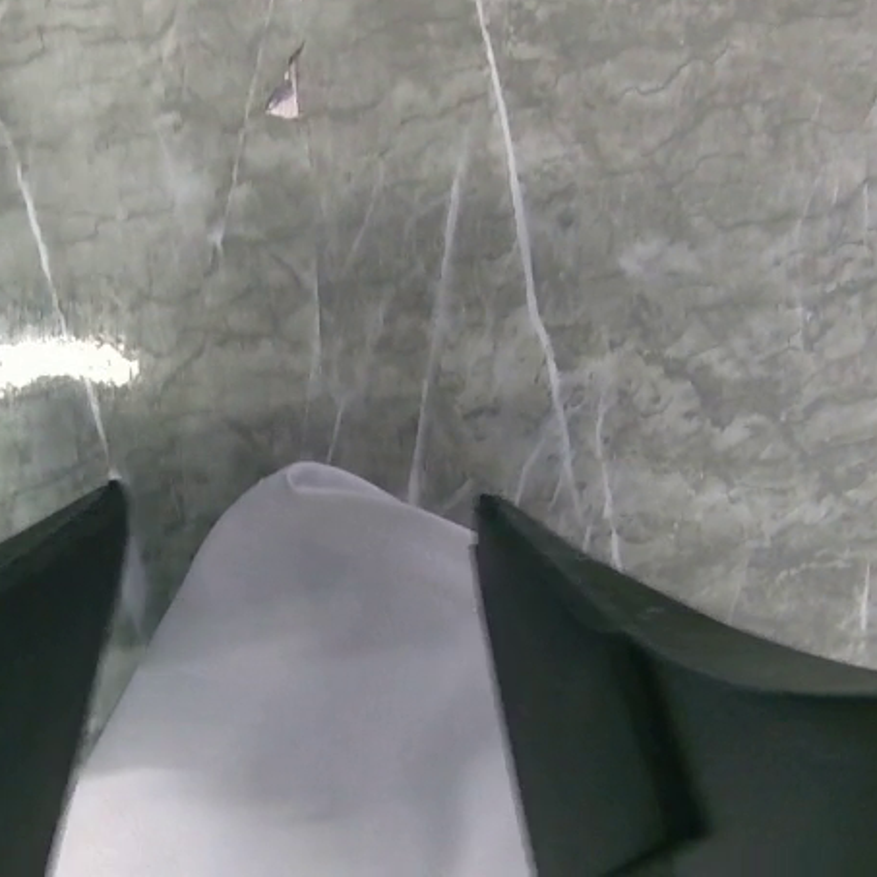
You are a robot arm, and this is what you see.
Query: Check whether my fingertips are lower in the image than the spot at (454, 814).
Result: no
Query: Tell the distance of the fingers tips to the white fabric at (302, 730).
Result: ~0.055 metres
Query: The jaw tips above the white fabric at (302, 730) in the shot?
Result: yes
